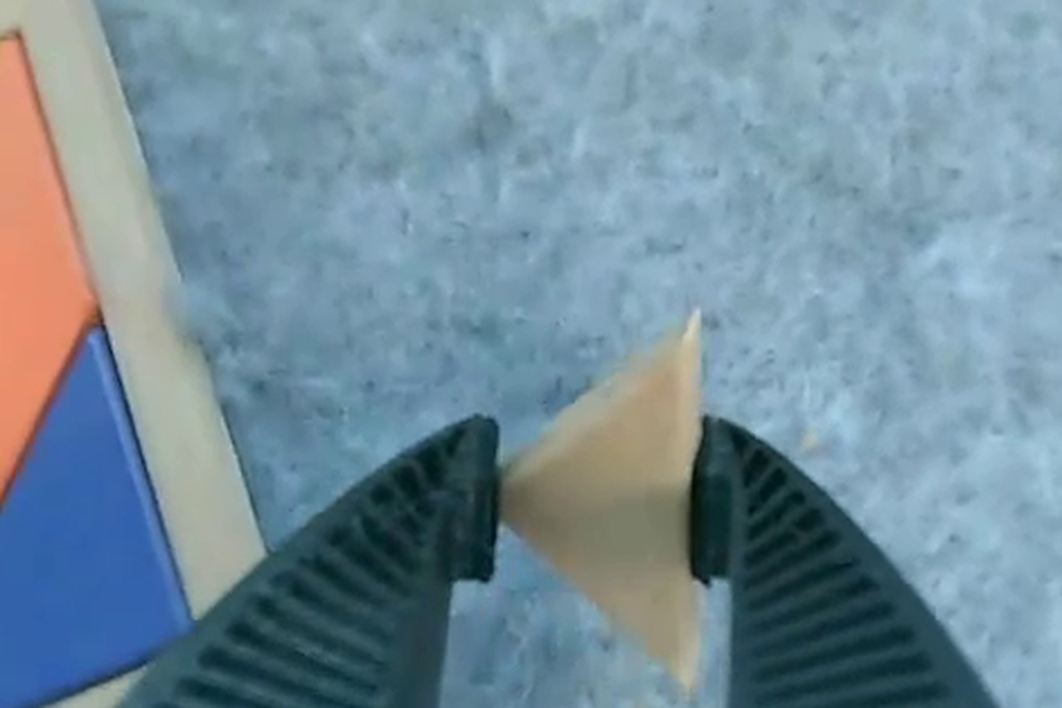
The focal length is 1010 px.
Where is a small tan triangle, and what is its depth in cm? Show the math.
Position in the image: (598, 494)
Edges: (501, 499), (688, 501)
Size in pixels = √((688 − 501)² + (501 − 499)²) = 187 px
True size ≈ 2.3 cm
Distance = focal length × true size ÷ size in pixels = 1010 × 2.3 ÷ 187 = 12.4 cm
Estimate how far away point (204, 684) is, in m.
0.082
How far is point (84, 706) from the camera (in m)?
0.142
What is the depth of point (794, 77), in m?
0.160
